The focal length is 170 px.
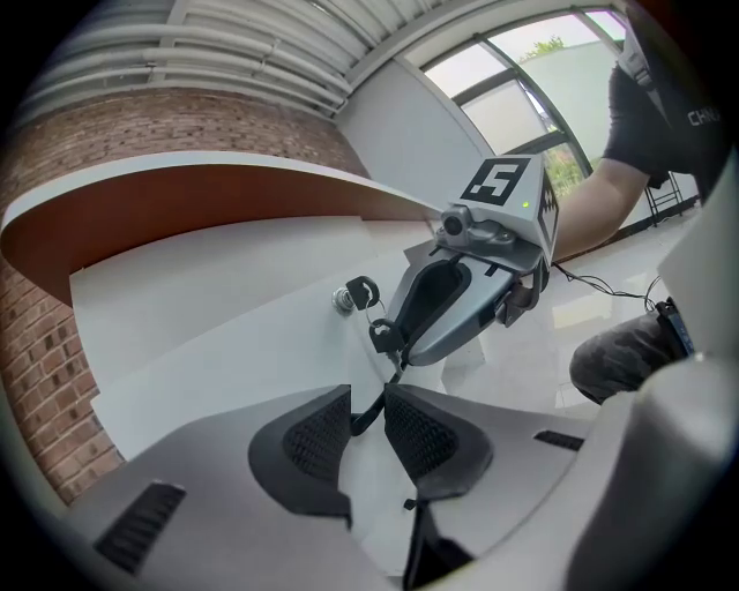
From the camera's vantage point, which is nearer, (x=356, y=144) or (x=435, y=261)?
(x=435, y=261)

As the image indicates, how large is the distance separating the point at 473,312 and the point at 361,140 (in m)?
2.397

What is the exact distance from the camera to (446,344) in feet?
0.363

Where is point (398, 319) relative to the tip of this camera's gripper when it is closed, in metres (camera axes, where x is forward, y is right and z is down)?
(0.038, 0.018, -0.034)

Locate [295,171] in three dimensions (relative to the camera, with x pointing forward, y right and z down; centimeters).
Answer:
(11.2, -5.7, -9.7)

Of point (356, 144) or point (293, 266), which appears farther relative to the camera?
point (356, 144)

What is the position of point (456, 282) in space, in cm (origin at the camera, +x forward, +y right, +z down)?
(15.7, 8.4, -1.4)

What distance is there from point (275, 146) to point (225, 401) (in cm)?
149.8

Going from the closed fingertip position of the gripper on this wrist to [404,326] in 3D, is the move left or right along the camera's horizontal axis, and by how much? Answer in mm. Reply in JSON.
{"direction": "right", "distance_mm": 22}

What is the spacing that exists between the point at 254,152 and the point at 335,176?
119.7cm

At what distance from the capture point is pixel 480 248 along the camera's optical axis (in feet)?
0.425

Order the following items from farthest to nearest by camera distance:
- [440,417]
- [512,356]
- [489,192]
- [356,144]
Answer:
[356,144]
[512,356]
[489,192]
[440,417]

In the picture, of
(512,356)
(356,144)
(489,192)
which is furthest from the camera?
(356,144)

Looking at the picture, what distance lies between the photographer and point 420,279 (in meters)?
0.160

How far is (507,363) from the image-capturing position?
0.663m

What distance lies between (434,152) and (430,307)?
6.360ft

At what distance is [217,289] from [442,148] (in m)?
2.027

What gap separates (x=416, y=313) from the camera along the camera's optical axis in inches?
6.07

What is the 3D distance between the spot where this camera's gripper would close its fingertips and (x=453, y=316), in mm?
63

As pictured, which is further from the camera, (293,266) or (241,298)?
(293,266)

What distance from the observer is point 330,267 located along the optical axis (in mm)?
197

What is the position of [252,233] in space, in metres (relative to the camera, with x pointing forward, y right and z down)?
(0.138, -0.107, -0.058)

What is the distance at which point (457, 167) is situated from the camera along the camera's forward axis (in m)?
1.318

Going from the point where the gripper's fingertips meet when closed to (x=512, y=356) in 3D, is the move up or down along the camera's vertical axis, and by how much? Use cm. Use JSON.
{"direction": "down", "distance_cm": 23.6}

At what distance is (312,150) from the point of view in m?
1.179

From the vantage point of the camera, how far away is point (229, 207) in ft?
0.346
